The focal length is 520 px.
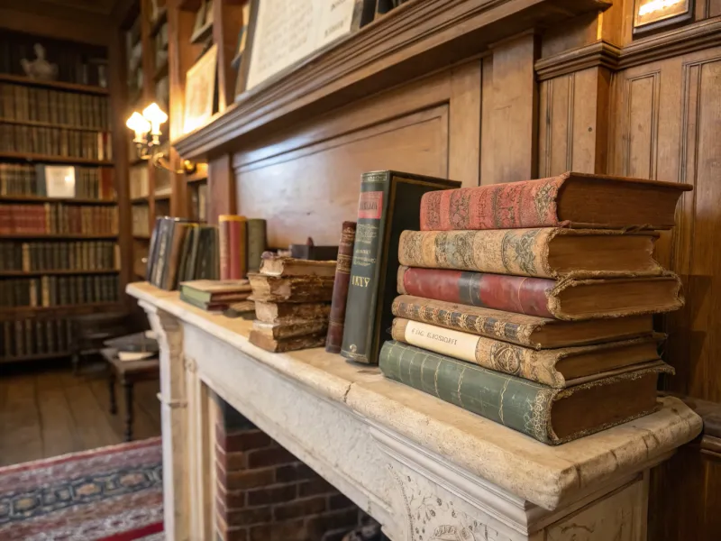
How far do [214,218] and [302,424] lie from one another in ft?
4.49

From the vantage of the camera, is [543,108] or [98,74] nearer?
[543,108]

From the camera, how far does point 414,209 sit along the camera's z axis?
2.47ft

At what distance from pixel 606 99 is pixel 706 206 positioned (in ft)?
0.65

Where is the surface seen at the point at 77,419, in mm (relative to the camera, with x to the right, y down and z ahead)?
(-1780, 940, 3246)

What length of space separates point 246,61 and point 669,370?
4.75 feet

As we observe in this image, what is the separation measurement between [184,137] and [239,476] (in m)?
1.22

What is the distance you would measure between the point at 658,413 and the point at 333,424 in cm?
49

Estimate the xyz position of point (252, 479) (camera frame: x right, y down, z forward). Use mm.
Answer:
(-346, 671, 1657)

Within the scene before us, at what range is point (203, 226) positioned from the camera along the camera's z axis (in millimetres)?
1684

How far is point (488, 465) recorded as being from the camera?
0.48 meters

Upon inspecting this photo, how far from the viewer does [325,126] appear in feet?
4.57

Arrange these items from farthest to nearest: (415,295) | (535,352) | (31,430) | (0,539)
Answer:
(31,430) > (0,539) > (415,295) > (535,352)

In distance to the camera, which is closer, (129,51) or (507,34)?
(507,34)

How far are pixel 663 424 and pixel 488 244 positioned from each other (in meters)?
0.28

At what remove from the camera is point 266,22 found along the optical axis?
1.51 meters

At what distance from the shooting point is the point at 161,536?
2.12 m

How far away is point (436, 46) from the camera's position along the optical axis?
0.85m

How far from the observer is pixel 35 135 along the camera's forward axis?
4.19m

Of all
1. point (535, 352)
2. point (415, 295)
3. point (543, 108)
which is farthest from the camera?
point (543, 108)

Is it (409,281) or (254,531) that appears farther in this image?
(254,531)

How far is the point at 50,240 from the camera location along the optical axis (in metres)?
4.36

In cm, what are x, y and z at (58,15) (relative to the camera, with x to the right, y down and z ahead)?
(-243, -205, 415)
